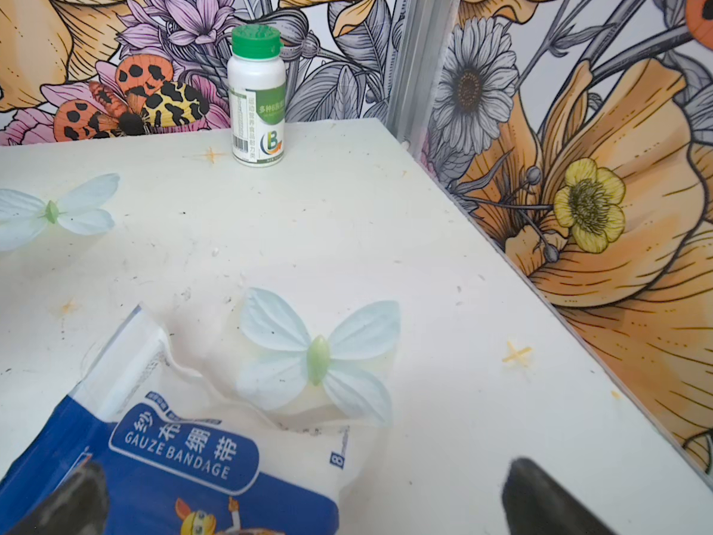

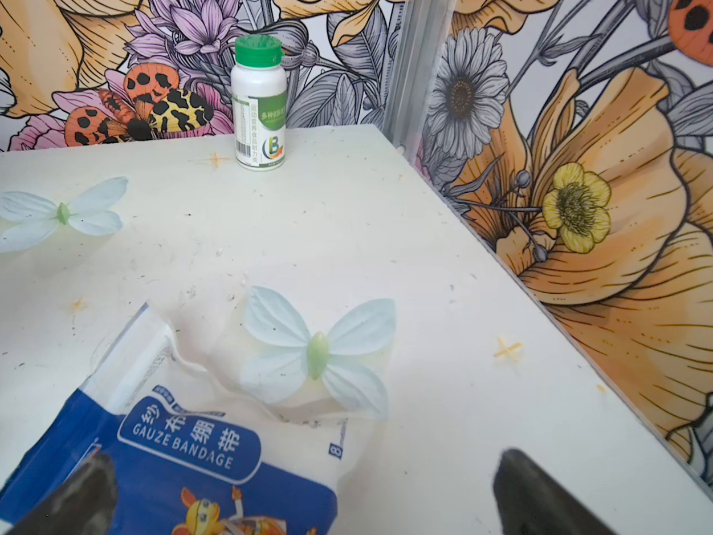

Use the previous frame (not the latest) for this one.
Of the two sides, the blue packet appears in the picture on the left.
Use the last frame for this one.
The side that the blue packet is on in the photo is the left.
